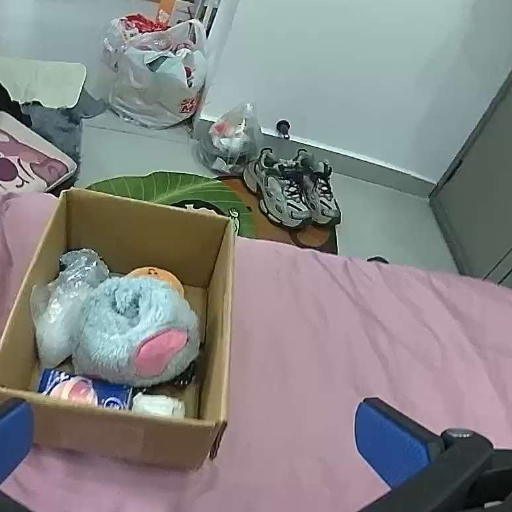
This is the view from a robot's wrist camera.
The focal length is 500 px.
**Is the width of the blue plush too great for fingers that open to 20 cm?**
No.

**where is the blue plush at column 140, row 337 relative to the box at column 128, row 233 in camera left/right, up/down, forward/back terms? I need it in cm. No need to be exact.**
2 to the right / 8 down / 10 back

